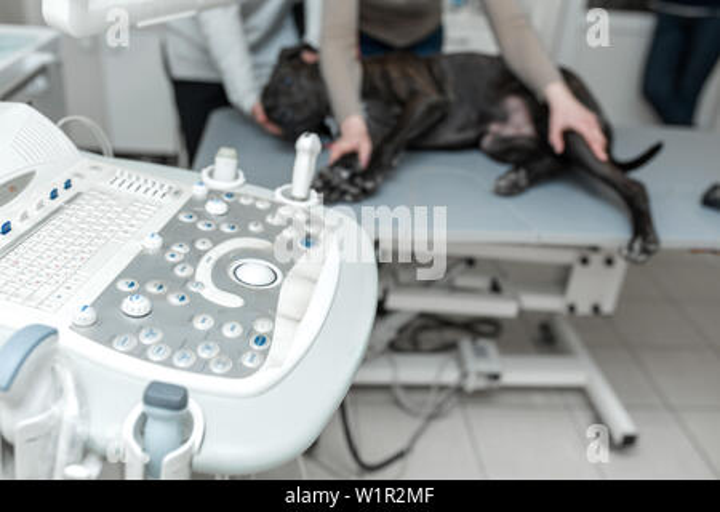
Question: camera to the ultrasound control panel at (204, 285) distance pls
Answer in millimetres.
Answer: 1354 mm

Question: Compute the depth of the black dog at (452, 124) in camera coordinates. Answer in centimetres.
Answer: 223 cm

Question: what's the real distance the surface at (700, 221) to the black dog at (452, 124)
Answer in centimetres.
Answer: 54 cm

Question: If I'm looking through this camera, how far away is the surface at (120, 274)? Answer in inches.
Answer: 53 in

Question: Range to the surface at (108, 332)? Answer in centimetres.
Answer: 129 cm

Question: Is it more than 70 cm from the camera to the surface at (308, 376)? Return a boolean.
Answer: True

